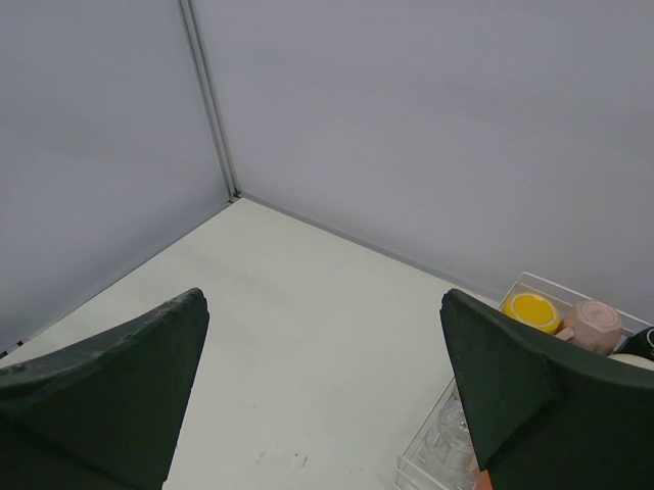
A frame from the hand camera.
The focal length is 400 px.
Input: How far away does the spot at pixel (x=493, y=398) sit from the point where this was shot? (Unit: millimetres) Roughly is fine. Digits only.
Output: 104
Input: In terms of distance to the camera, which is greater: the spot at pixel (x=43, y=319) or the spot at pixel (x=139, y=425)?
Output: spot at pixel (x=43, y=319)
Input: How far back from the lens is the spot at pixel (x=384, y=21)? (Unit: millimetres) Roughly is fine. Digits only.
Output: 656
